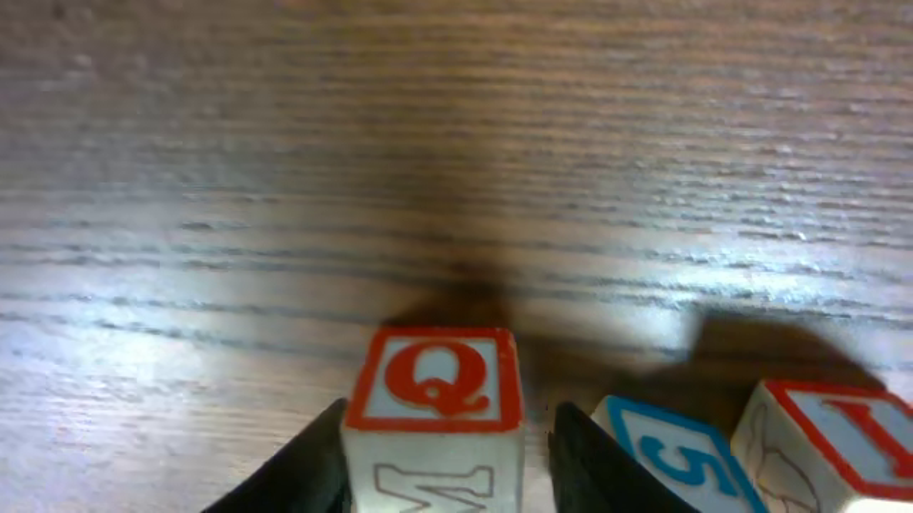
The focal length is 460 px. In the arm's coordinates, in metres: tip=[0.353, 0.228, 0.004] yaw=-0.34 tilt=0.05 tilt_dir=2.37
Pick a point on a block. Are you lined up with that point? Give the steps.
Block: at (431, 376)
Spot straight below the gripper: (454, 387)
Gap right in the image ≈ -0.004 m
Gap up in the image ≈ 0.019 m
Image right, in the arm's axes = (cos(yaw), sin(yaw)) = (cos(-0.34), sin(-0.34)) = (0.943, -0.333)
Image up, in the arm's axes = (-sin(yaw), cos(yaw)) = (0.333, 0.943)
Move = gap right × image right + gap up × image up = -0.004 × (0.943, -0.333) + 0.019 × (0.333, 0.943) = (0.003, 0.019) m
Goal = tip + move = (0.353, 0.228) + (0.003, 0.019) = (0.356, 0.247) m
Length of the move = √(0.003² + 0.019²) = 0.019 m
Lined up (within 0.02 m)? 0.019 < 0.02, so yes
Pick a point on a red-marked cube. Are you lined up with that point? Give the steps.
Red-marked cube: at (842, 433)
Spot straight below the gripper: (454, 387)
Gap right in the image ≈ 0.074 m
Gap up in the image ≈ 0.005 m (measured in the arm's xy plane; from this camera angle, the point appears below the landing spot)
Image right, in the arm's axes = (cos(yaw), sin(yaw)) = (cos(-0.34), sin(-0.34)) = (0.943, -0.333)
Image up, in the arm's axes = (-sin(yaw), cos(yaw)) = (0.333, 0.943)
Move = gap right × image right + gap up × image up = 0.074 × (0.943, -0.333) + 0.005 × (0.333, 0.943) = (0.071, -0.020) m
Goal = tip + move = (0.353, 0.228) + (0.071, -0.020) = (0.424, 0.208) m
Length of the move = √(0.071² + (-0.020)²) = 0.074 m
Lined up (within 0.02 m)? 0.074 ≥ 0.02, so no
